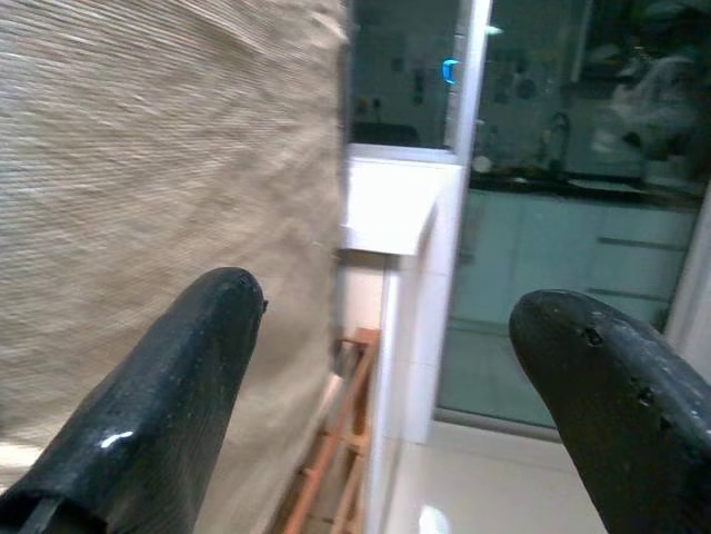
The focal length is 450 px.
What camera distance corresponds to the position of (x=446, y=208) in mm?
990

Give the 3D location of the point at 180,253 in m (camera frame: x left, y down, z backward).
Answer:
(0.073, -0.003, -0.187)

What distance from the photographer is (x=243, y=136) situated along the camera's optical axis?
0.23 metres

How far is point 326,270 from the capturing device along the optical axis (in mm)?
394

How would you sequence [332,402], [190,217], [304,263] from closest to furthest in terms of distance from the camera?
[190,217]
[304,263]
[332,402]

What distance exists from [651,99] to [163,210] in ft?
3.67

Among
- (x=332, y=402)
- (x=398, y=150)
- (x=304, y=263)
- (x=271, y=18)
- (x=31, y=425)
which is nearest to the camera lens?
(x=31, y=425)

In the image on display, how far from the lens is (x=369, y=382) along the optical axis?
66.5 centimetres

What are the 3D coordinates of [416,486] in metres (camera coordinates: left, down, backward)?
(-0.140, 0.515, -1.014)

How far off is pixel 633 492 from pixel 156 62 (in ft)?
0.60

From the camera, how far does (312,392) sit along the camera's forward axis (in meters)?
0.38

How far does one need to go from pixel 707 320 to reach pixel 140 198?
116.2 centimetres

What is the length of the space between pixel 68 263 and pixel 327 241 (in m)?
0.26

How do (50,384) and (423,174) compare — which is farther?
(423,174)

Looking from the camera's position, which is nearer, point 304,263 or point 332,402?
point 304,263

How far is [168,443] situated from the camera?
0.06 metres

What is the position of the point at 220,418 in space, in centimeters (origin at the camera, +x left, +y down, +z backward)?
(2.4, 2.8, -7.9)

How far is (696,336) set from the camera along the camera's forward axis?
3.195 feet

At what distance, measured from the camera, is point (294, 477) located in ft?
1.17

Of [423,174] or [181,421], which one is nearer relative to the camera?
[181,421]

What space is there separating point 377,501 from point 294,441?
51.3cm

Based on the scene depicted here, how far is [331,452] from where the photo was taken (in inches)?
16.84

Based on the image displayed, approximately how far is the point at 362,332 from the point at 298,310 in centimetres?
33.6
